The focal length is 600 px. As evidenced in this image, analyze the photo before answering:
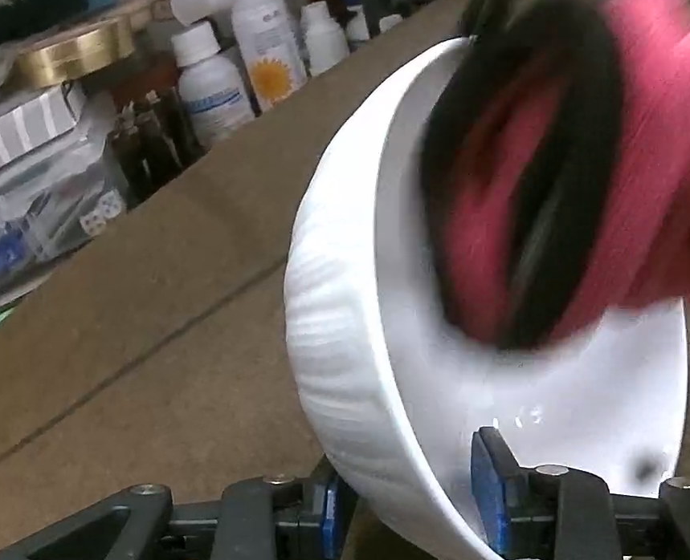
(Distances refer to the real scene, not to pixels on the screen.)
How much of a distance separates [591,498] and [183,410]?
6.71 inches

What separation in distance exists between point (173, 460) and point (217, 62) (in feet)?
0.94

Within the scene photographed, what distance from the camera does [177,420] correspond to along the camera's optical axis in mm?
220

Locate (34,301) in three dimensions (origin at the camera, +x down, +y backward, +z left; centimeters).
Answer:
(1.0, -29.2, 16.8)

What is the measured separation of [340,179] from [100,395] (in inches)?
7.34

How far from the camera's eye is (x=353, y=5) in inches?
15.98

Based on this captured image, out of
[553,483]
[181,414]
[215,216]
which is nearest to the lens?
[553,483]

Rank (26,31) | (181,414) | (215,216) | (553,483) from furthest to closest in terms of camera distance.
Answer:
(26,31)
(215,216)
(181,414)
(553,483)

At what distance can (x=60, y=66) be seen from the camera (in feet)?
1.04

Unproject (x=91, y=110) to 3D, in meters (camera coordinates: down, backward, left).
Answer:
(-0.103, -0.332, 0.155)

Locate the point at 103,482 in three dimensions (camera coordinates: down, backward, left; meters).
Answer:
(0.075, -0.207, 0.094)

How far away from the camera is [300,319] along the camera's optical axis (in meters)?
0.10

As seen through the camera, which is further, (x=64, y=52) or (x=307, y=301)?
(x=64, y=52)

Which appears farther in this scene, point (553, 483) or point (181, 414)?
point (181, 414)

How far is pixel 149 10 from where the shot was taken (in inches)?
14.42

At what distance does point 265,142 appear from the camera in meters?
0.31

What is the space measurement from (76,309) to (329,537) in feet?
0.74

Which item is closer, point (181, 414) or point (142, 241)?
point (181, 414)

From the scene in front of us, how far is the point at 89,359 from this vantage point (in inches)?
10.08

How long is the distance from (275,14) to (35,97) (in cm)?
16.8

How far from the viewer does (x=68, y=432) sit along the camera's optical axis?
0.23 metres

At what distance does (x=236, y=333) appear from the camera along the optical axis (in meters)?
0.24

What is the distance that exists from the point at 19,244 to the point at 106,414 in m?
0.14
